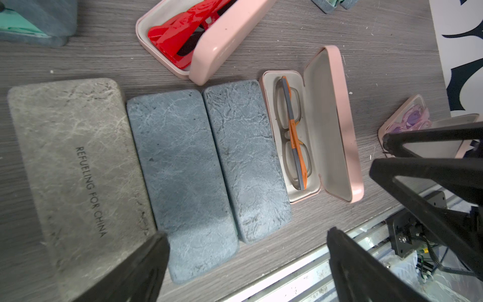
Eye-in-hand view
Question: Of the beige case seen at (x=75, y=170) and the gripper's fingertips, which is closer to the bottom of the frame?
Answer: The gripper's fingertips.

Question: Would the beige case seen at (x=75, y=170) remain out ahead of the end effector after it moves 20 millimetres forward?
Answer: Yep.

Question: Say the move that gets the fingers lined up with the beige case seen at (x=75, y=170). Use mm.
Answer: 123 millimetres left, then 18 millimetres up.

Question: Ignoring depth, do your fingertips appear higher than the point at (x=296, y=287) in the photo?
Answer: Yep.

